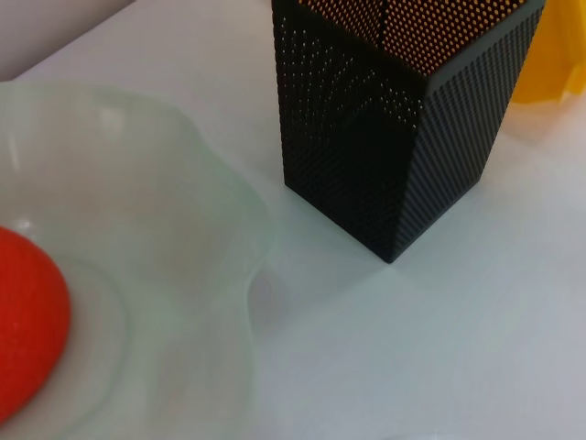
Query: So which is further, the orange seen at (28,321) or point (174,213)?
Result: Point (174,213).
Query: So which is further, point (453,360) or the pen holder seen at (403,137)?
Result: Point (453,360).
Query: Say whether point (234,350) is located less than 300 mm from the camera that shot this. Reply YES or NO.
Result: YES.
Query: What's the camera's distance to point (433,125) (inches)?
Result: 7.6 in.
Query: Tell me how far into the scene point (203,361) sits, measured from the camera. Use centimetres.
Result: 23.2 cm.
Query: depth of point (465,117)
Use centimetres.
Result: 21.2 cm.
